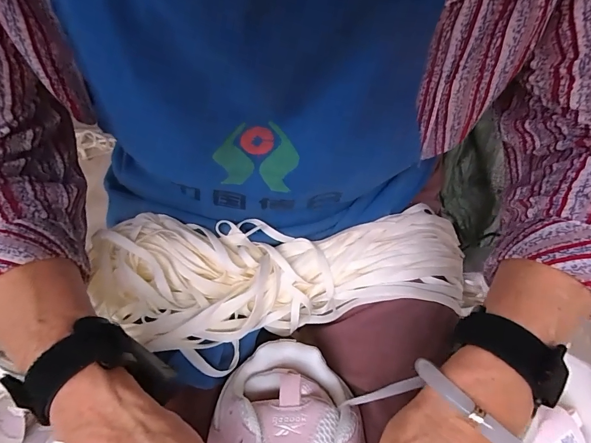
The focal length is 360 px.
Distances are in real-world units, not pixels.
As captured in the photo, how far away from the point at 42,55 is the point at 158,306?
0.644 ft

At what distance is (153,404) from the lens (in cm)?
19.4

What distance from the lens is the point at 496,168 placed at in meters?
0.58

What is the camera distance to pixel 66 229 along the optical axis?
25.4cm

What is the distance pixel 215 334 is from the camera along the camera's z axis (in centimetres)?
30.7

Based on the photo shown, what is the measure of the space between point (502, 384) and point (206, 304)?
22.8 centimetres

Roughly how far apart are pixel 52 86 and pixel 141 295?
0.17 metres

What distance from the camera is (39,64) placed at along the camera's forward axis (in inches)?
8.39

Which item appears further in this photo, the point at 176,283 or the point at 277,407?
the point at 176,283

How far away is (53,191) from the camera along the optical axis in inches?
9.98

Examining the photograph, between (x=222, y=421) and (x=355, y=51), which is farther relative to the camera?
(x=222, y=421)

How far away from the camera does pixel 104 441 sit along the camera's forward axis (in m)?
0.18

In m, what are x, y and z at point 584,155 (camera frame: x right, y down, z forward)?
(0.177, -0.041, 0.221)

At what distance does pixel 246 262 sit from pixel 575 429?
316 mm

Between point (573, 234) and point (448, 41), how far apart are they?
13.4cm

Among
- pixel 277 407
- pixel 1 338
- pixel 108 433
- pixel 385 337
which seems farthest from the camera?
pixel 385 337

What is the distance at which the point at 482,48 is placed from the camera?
0.693 feet

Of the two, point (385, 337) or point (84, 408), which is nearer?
point (84, 408)

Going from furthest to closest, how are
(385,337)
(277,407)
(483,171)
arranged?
(483,171) → (385,337) → (277,407)

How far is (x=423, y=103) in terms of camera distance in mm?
256

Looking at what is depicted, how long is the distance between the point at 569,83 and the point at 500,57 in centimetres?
4.5

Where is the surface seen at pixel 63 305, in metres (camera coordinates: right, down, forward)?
(-0.132, 0.048, 0.206)

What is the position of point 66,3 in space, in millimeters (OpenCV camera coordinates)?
(-117, -111, 184)
